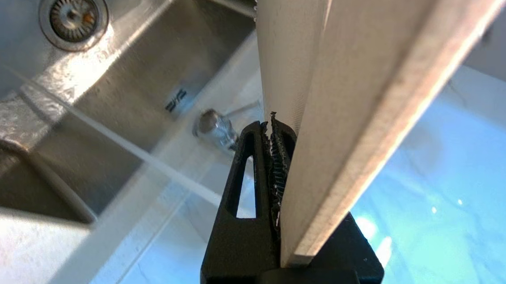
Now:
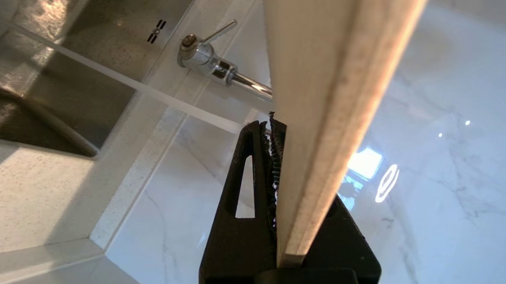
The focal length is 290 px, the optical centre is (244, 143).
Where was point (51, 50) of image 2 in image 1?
[65, 109]
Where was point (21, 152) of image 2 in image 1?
[16, 221]
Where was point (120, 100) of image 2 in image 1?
[128, 165]
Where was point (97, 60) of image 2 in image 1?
[111, 121]
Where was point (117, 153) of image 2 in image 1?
[116, 221]
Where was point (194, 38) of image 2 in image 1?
[213, 112]
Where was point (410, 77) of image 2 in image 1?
[421, 167]
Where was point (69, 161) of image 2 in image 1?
[64, 231]
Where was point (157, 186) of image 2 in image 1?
[151, 260]
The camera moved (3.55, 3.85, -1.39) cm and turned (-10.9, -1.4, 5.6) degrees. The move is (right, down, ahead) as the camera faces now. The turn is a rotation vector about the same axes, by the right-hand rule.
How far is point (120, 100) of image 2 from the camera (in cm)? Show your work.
Same point in image 1: (128, 165)
Lens distortion: small
With the camera's turn undone = (128, 165) rotated by (10.9, 1.4, -5.6) degrees = (136, 121)
Parallax in y = 121 - 100 = 21 px
Pixels from centre = 121 - 143 = -22 px
Depth = (focal length × move down - pixels from centre × move ahead) / parallax = (290 × 3.85 - (-22) × (-1.39)) / 21 = (1116.5 - 30.58) / 21 = 1085.92 / 21 = 51.7 cm
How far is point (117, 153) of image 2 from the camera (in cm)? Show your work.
Same point in image 1: (116, 221)
Lens distortion: small
With the camera's turn undone = (116, 221) rotated by (10.9, 1.4, -5.6) degrees = (134, 175)
Parallax in y = 175 - 153 = 22 px
Pixels from centre = 175 - 143 = 32 px
Depth = (focal length × move down - pixels from centre × move ahead) / parallax = (290 × 3.85 - 32 × (-1.39)) / 22 = (1116.5 - (-44.48)) / 22 = 1160.98 / 22 = 52.8 cm
